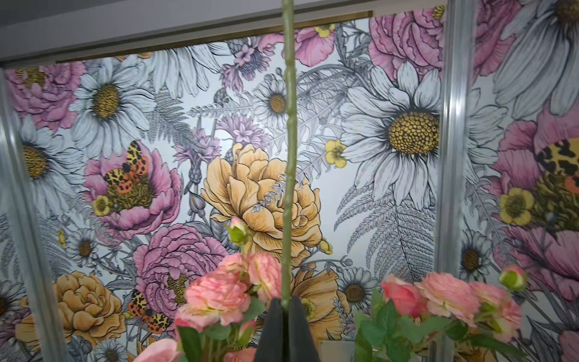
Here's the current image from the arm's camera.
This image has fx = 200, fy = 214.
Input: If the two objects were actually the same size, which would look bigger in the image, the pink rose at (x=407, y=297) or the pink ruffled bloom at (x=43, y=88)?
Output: the pink rose
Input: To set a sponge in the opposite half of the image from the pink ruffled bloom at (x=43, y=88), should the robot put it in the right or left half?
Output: right
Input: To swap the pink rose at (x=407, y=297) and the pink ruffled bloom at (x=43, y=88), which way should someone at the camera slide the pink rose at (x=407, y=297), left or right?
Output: left
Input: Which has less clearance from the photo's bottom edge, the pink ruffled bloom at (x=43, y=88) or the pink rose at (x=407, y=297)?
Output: the pink rose
